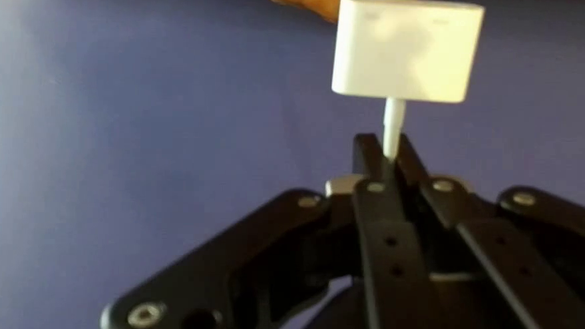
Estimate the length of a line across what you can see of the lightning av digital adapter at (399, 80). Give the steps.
Physical span ≈ 3.6 cm
Endpoints: (333, 74), (467, 87)
Span in the image = √((467 − 333)² + (87 − 74)²) = 135 px
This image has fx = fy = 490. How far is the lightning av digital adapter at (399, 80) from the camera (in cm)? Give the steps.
Distance = focal length × physical span ÷ span in the image = 490 × 3.6 ÷ 135 = 13.1 cm
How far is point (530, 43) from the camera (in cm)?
32.5
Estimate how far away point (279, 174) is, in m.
0.289
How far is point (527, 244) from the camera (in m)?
0.097
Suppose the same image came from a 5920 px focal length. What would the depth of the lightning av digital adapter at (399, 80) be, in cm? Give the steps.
Distance = focal length × physical span ÷ span in the image = 5920 × 3.6 ÷ 135 = 157.9 cm
